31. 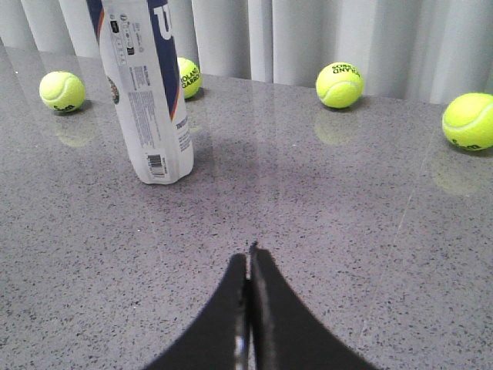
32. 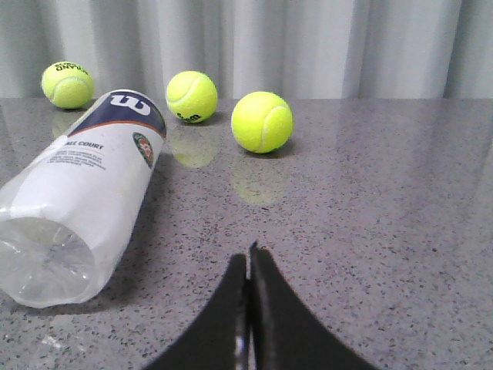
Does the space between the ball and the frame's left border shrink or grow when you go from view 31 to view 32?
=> shrink
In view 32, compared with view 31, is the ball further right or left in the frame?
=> left
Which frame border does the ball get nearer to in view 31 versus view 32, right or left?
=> right
